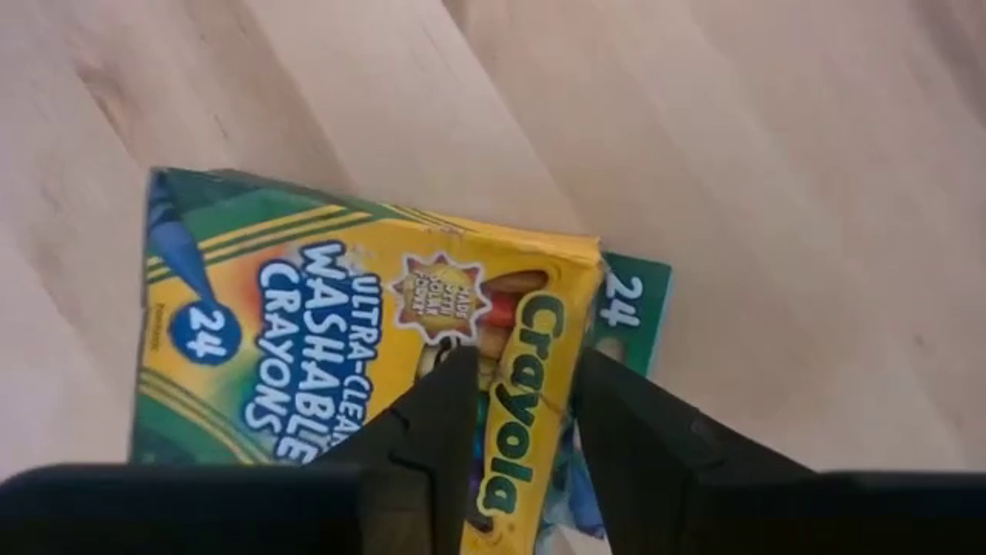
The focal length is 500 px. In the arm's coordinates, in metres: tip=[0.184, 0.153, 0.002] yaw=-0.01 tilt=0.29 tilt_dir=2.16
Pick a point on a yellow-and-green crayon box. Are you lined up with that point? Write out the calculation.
Yellow-and-green crayon box: at (316, 293)
Where the gripper would land: (537, 365)
Gap right in the picture ≈ -0.046 m
Gap up in the picture ≈ 0.017 m
Picture right, in the arm's axes = (cos(yaw), sin(yaw)) = (cos(-0.01), sin(-0.01)) = (1.000, -0.010)
Picture up, in the arm's axes = (-sin(yaw), cos(yaw)) = (0.010, 1.000)
Move = gap right × picture right + gap up × picture up = -0.046 × (1.000, -0.010) + 0.017 × (0.010, 1.000) = (-0.046, 0.017) m
New position = tip + move = (0.184, 0.153) + (-0.046, 0.017) = (0.138, 0.170) m
Distance to move = √((-0.046)² + 0.017²) = 0.049 m
Lined up (within 0.02 m)? 0.049 ≥ 0.02, so no
